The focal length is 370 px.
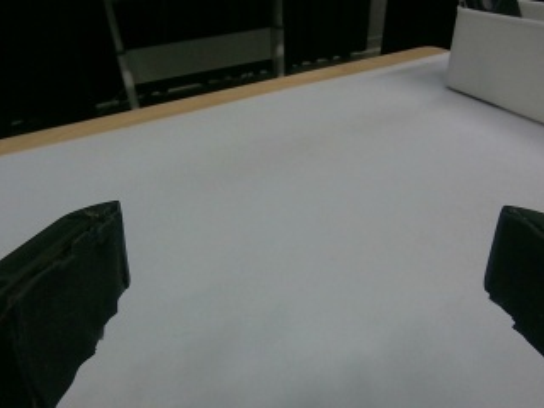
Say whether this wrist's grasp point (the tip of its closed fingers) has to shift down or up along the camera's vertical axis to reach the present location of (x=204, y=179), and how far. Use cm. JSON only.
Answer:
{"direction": "up", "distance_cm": 2.9}

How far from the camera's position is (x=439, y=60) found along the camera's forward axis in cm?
57.7

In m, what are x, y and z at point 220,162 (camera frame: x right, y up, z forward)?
(-0.049, 0.039, 0.348)

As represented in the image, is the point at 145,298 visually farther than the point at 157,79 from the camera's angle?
No

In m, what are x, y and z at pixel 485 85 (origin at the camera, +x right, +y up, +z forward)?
(0.250, 0.138, 0.430)

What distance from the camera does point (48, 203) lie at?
0.994 feet

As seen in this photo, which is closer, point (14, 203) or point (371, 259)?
point (371, 259)

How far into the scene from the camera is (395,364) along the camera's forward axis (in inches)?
7.26

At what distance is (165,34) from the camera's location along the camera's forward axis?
1.74 meters

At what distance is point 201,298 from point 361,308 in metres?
0.09

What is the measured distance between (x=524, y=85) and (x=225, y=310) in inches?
15.45

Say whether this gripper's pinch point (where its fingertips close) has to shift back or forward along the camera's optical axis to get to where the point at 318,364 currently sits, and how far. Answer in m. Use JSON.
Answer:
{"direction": "forward", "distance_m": 0.072}

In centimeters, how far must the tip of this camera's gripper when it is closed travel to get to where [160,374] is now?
12.3

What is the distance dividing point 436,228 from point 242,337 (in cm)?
15.9

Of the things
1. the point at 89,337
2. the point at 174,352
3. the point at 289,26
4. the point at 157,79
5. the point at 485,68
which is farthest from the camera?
the point at 289,26

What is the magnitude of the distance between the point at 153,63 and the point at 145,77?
0.07 m

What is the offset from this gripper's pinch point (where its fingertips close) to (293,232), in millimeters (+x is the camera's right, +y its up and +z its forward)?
(6, -13, 152)

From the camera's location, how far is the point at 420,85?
49.3cm

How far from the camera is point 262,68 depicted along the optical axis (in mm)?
1979

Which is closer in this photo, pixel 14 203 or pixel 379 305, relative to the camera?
pixel 379 305

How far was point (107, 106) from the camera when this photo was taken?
181.1 centimetres

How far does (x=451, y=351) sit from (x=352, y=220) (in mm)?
112

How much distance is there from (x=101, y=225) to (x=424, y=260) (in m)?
0.21

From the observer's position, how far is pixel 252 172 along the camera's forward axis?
33.1cm

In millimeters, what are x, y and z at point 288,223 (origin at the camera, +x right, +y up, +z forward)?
(12, -15, 274)

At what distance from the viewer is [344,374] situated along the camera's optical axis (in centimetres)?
18.1

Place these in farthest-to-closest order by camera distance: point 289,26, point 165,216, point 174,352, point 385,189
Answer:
point 289,26 > point 385,189 > point 165,216 > point 174,352
